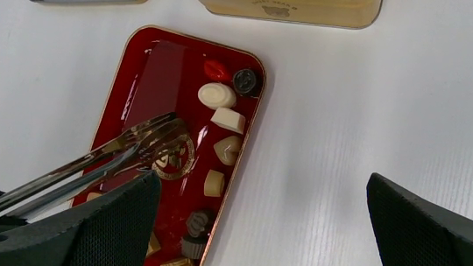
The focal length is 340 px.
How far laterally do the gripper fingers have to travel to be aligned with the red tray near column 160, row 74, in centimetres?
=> 11.5 centimetres left
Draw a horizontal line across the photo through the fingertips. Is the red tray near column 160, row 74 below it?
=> No
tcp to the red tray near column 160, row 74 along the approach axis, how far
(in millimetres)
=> About 209 millimetres
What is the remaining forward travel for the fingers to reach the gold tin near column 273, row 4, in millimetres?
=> About 202 millimetres
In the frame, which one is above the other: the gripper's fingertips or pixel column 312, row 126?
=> Pixel column 312, row 126
